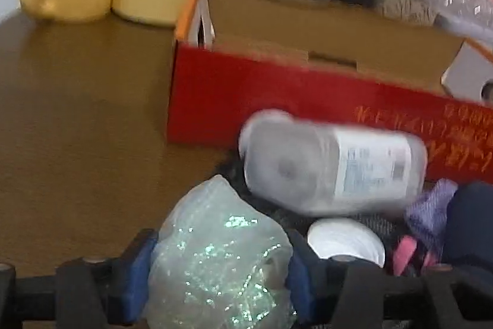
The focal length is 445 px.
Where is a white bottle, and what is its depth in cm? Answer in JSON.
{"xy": [337, 165], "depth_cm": 19.4}
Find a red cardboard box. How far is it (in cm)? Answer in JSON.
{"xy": [343, 102], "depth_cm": 26.9}
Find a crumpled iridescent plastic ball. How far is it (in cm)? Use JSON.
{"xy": [221, 269], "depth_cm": 13.0}
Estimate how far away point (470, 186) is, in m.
0.218
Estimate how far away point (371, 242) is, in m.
0.212
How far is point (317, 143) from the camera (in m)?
0.199
